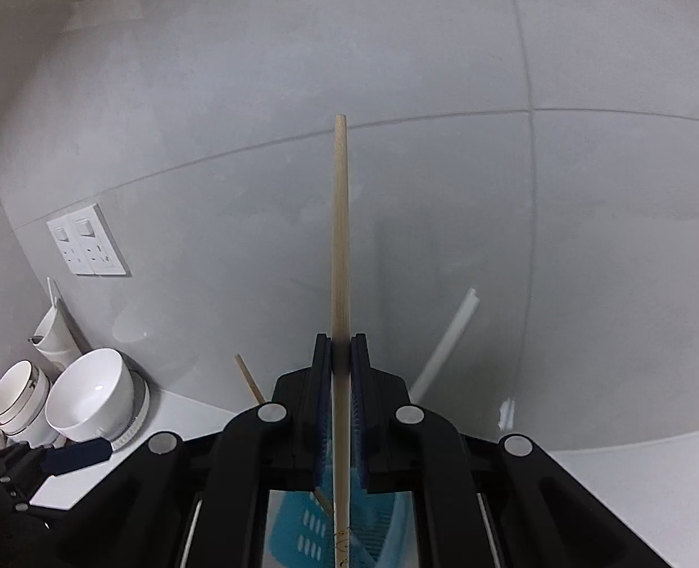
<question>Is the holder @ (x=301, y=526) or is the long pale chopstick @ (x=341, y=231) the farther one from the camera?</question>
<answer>holder</answer>
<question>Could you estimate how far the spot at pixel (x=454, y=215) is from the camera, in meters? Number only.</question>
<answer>0.189</answer>
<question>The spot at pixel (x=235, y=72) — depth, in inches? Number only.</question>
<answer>6.8</answer>
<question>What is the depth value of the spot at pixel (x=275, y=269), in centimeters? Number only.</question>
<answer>25.6</answer>
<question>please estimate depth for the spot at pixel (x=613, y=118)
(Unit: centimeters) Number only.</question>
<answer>12.5</answer>
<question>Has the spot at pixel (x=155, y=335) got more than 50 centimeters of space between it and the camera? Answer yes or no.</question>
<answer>no</answer>
